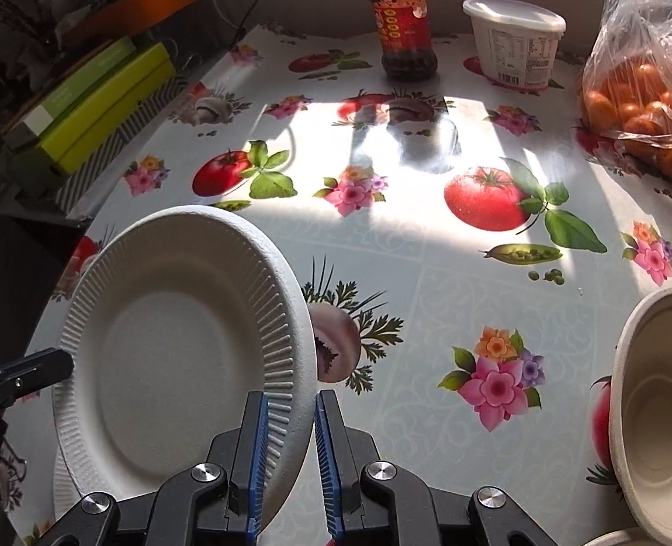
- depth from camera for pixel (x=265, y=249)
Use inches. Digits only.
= 6
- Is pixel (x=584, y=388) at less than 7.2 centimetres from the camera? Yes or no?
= no
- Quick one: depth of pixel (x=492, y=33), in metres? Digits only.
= 0.29
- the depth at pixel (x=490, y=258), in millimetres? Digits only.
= 219
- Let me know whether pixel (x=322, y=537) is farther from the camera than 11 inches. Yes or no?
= no
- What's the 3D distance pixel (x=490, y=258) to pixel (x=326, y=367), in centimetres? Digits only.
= 13
